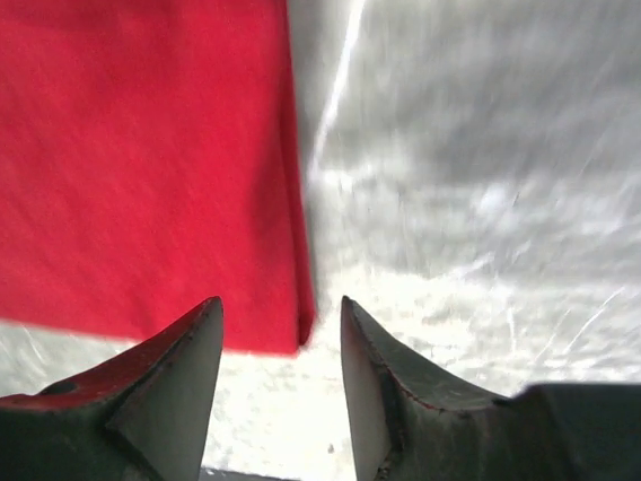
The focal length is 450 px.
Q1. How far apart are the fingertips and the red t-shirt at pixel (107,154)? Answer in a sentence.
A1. The separation between the fingertips and the red t-shirt at pixel (107,154) measures 9.2 cm.

